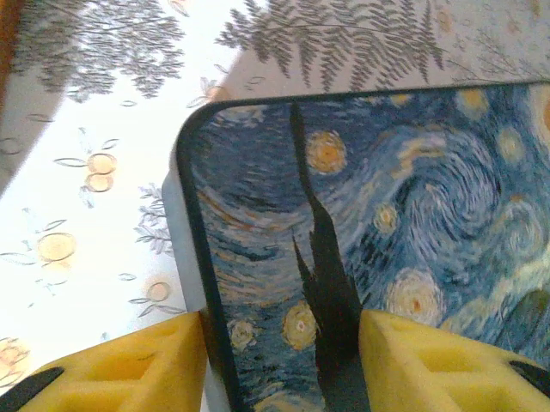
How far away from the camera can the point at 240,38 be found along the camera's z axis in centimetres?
16.9

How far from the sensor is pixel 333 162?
9.4cm

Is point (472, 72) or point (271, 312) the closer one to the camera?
point (271, 312)

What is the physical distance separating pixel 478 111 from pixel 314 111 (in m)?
0.072

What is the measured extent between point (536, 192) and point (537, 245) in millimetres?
22

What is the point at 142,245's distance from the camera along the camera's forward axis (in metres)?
0.142

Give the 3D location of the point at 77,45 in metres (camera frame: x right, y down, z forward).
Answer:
(-0.084, -0.068, 0.139)

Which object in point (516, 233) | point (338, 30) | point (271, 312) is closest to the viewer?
point (271, 312)

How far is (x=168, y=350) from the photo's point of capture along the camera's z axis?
71 millimetres

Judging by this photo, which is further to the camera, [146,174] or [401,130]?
[146,174]

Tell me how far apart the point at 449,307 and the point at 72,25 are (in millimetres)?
183

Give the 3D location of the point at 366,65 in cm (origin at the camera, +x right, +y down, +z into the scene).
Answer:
(5.3, -8.5, 20.1)

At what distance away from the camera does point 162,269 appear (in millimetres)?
144

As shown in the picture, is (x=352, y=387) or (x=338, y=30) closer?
(x=352, y=387)

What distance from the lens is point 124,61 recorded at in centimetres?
14.6

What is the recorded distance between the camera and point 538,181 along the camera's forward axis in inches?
5.36

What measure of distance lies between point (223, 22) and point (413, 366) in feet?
0.553

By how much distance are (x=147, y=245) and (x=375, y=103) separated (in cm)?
10.7

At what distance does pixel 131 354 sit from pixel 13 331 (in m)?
0.085

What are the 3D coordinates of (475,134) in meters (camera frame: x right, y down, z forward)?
(0.072, -0.026, 0.121)

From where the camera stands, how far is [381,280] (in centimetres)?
9.9

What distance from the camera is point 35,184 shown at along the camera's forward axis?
12.9cm

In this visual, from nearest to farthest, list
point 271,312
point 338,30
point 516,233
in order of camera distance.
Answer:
1. point 271,312
2. point 516,233
3. point 338,30
